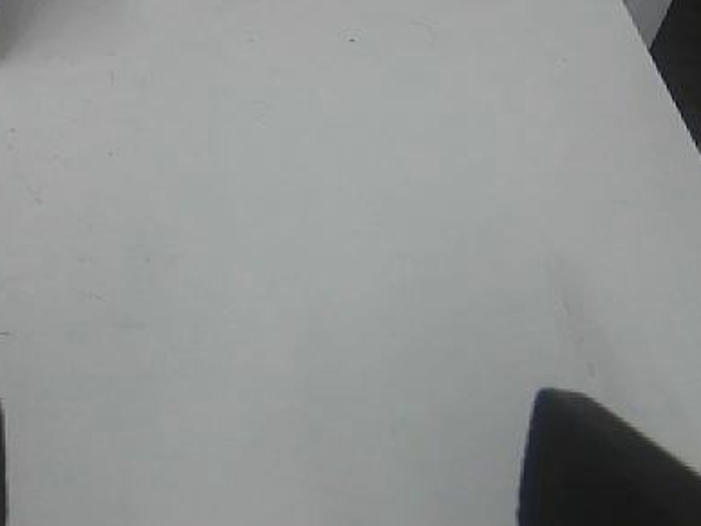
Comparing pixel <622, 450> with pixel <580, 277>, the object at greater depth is pixel <580, 277>.
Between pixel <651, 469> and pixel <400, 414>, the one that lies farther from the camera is pixel <400, 414>.
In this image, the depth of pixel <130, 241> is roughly 0.44 m.
